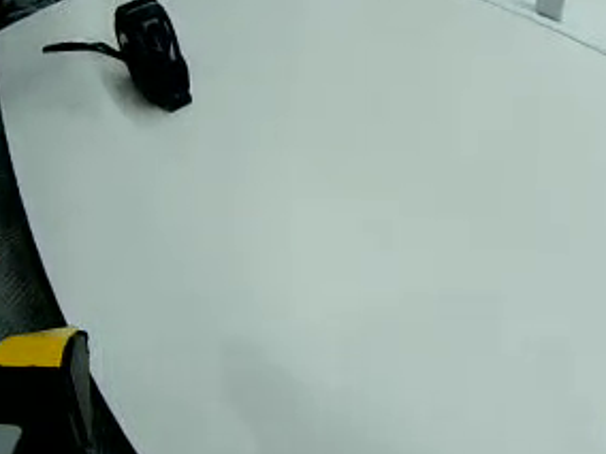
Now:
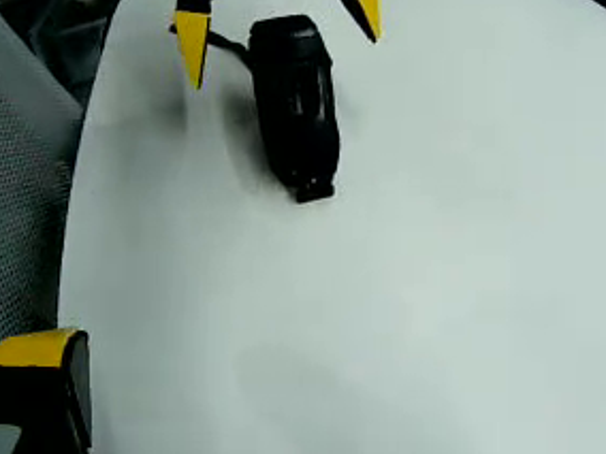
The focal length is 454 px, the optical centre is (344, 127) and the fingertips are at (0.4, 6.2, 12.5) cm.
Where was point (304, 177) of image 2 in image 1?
[172, 95]
